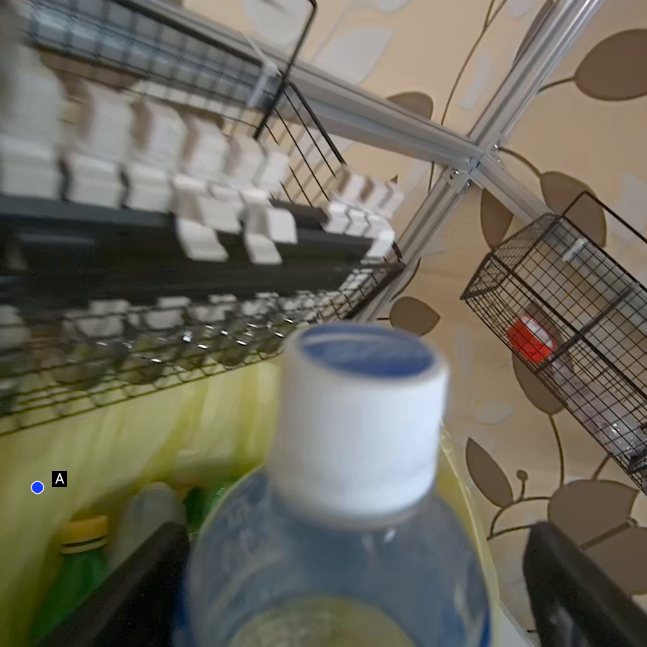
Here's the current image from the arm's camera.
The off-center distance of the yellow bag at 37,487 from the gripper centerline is 7 inches to the left.
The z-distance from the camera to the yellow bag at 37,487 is 9 inches.
